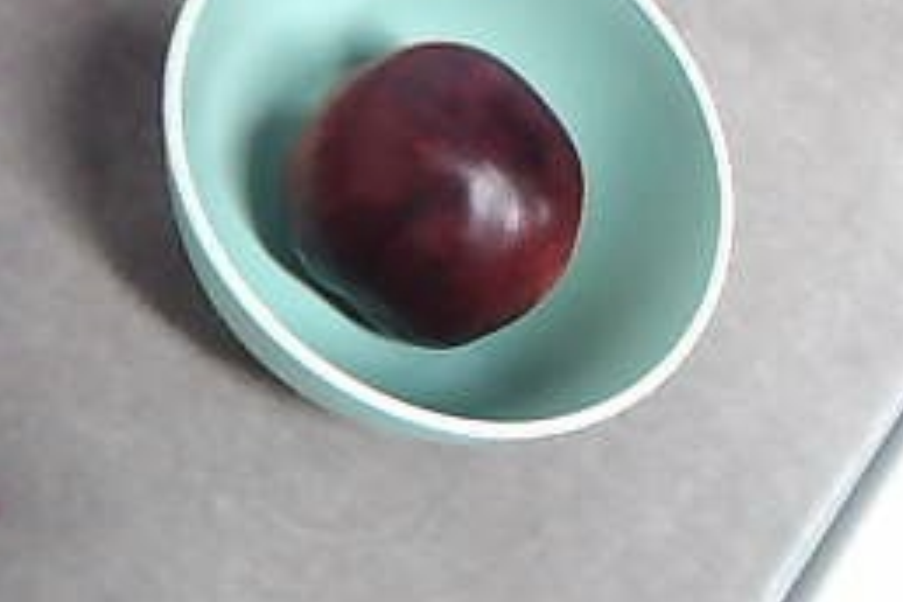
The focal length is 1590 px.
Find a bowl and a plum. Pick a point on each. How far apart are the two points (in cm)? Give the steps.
Bowl: at (659, 330), depth ≈ 34.4 cm
Plum: at (435, 190), depth ≈ 31.5 cm
Difference in the image plane ≈ 5.1 cm
Depth difference = 34.4 - 31.5 = 2.9 cm
Total distance = √(difference in the image plane² + depth difference²) = √(5.1² + 2.9²) = 5.9 cm
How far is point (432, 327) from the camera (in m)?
0.334
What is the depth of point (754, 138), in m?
0.425
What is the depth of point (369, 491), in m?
0.355
